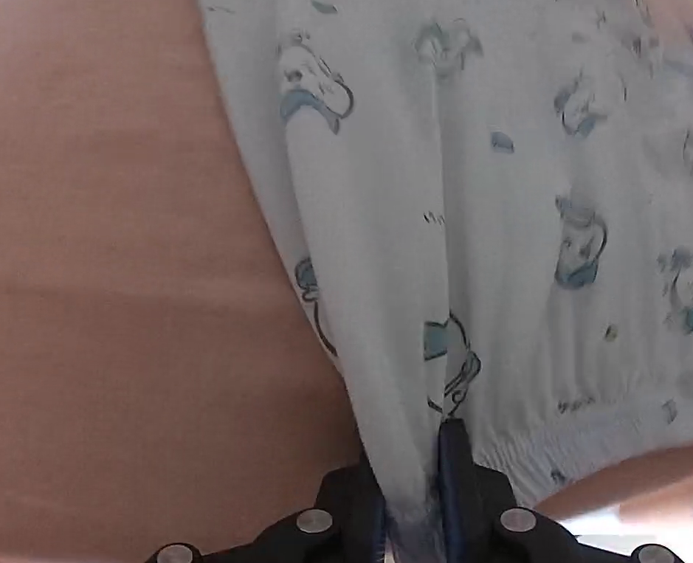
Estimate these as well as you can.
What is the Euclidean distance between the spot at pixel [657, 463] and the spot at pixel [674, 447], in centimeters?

About 1.1 cm, straight-line.

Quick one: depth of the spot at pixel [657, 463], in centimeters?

Approximately 15.2 cm.

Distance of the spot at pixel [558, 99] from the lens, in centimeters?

Close to 19.8 cm.

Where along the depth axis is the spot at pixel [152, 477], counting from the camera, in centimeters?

Maybe 10.9 cm.

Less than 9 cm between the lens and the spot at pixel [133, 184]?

No.

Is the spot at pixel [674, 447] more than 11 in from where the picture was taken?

No.

